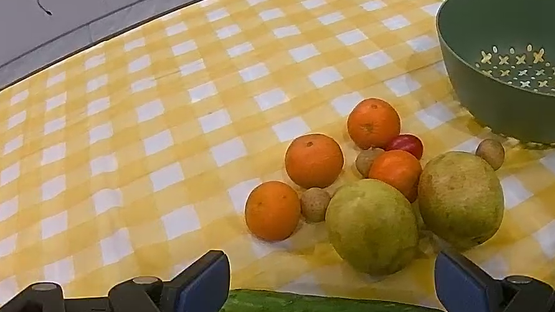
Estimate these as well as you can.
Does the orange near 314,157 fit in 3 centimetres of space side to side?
No
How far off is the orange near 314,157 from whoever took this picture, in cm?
Close to 36.8 centimetres.
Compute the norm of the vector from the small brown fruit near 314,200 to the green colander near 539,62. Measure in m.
Roughly 0.299 metres in a straight line.
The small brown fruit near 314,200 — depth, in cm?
Somewhere near 35.3 centimetres.
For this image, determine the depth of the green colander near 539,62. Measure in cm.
I'd say 46.9 centimetres.
